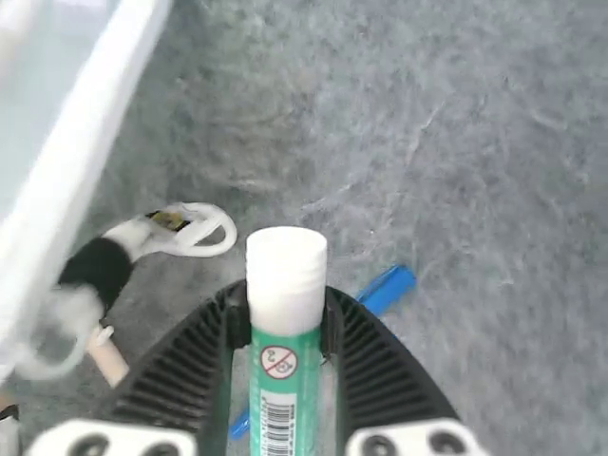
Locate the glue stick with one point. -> 286,271
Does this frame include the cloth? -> no
